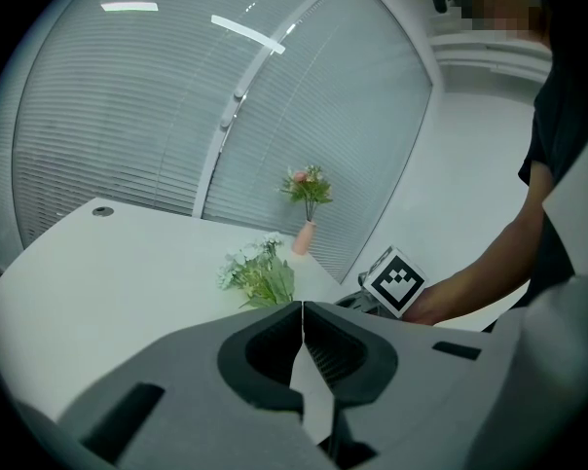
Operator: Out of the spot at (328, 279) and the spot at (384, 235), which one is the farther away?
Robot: the spot at (384, 235)
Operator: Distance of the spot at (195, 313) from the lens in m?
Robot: 0.201m
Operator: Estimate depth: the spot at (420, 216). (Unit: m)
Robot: 0.794m
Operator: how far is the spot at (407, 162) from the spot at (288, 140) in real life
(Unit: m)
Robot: 0.956m
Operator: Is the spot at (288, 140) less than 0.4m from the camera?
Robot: nope
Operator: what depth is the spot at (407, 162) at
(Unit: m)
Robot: 0.856m
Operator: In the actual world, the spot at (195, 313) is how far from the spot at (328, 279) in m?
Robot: 0.387m
